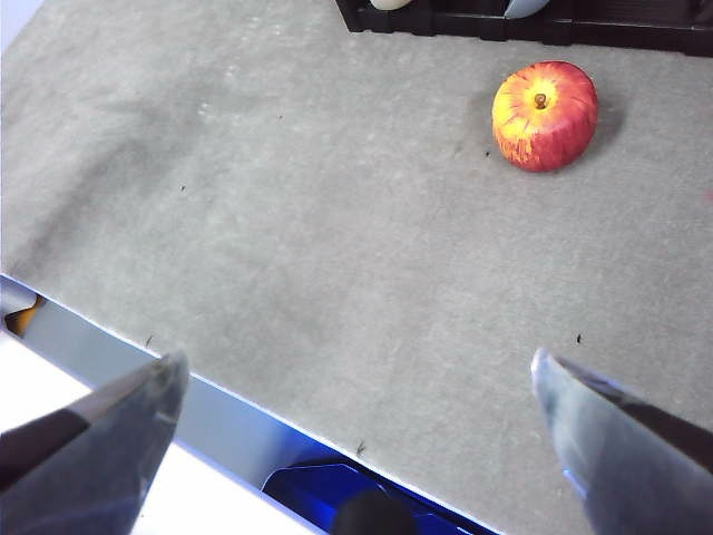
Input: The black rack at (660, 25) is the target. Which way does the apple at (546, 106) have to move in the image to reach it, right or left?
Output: Right.
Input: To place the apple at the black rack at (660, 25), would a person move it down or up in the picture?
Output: Up.
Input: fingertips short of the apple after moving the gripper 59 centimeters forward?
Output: No.
